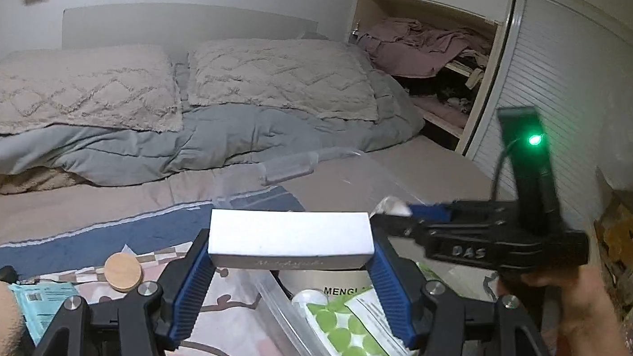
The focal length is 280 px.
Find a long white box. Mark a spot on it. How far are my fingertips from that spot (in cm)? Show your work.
Where the fingertips would meet: pixel (288, 235), depth ≈ 13.1 cm
Long white box: pixel (288, 237), depth ≈ 10.3 cm
Ahead = object depth - fingertip depth = 10.3 - 13.1 = -2.8 cm
Right of the fingertips ≈ 0.0 cm
Down from the fingertips ≈ -0.6 cm
Distance = √(ahead² + right² + down²) = √((-2.8)² + 0.0² + (-0.6)²) = 2.9 cm
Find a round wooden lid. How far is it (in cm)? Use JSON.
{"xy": [123, 271], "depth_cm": 35.9}
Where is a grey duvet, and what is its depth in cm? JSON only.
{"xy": [201, 134], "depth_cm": 67.5}
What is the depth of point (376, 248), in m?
0.099
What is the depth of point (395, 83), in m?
1.090
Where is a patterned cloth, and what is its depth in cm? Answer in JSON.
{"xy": [224, 349], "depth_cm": 31.9}
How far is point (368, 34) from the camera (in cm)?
126.7
